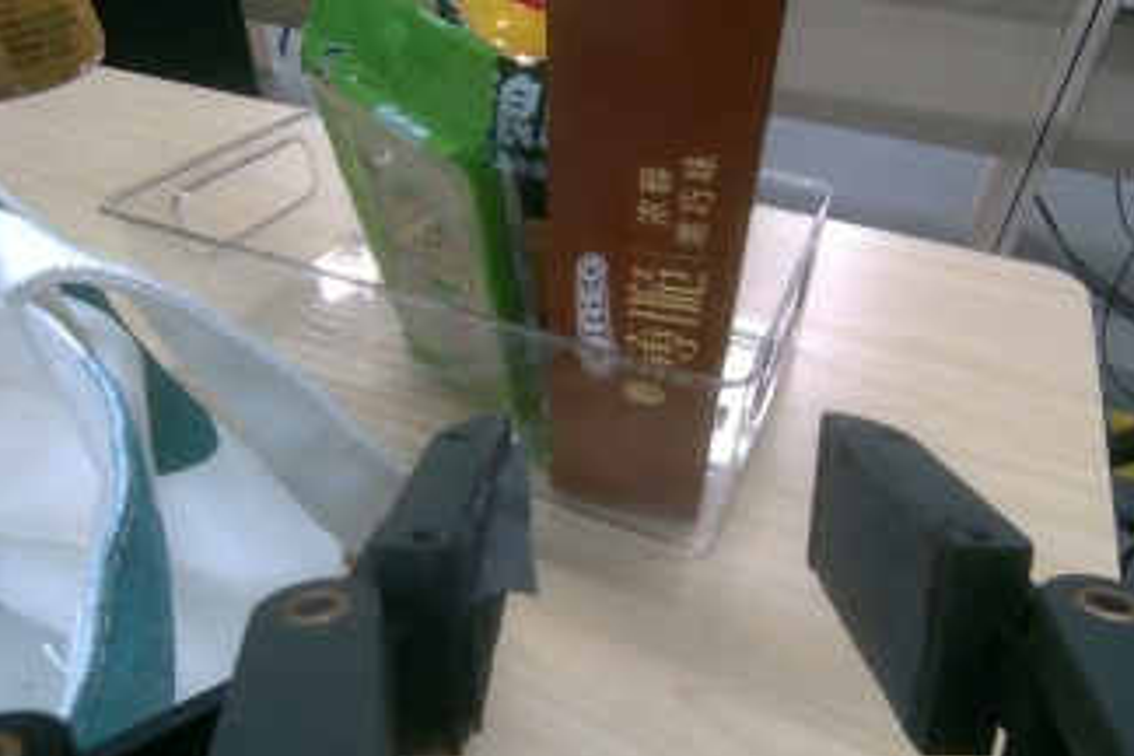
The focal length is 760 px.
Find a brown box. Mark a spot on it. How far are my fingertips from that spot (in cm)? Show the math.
Where the fingertips would meet: at (655, 465), depth ≈ 11.2 cm
Brown box: at (659, 64), depth ≈ 17.4 cm
Forward = object depth − fingertip depth = 17.4 − 11.2 = 6.2 cm
Right of the fingertips ≈ 0.6 cm
Down from the fingertips ≈ -8.8 cm
Distance = √(forward² + right² + down²) = √(6.2² + 0.6² + (-8.8)²) = 10.8 cm
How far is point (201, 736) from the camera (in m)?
0.063
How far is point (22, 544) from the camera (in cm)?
24.5
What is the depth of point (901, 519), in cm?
7.9
